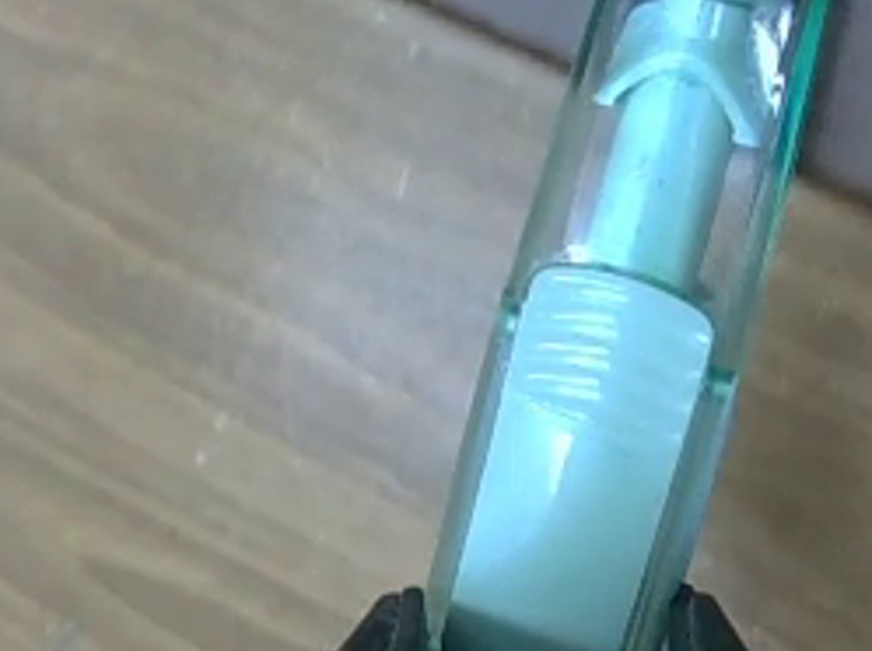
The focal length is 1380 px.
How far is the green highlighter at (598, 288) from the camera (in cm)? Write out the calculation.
Real span ~ 2.4 cm
Edge pixels: (515, 266), (748, 330)
Span in the image = sqrt((748 - 515)**2 + (330 - 266)**2) = 242 px
Distance = focal length * real span / span in the image = 1380 * 2.4 / 242 = 13.7 cm
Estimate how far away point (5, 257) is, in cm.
22.0
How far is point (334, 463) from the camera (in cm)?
21.1
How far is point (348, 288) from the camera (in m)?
0.20
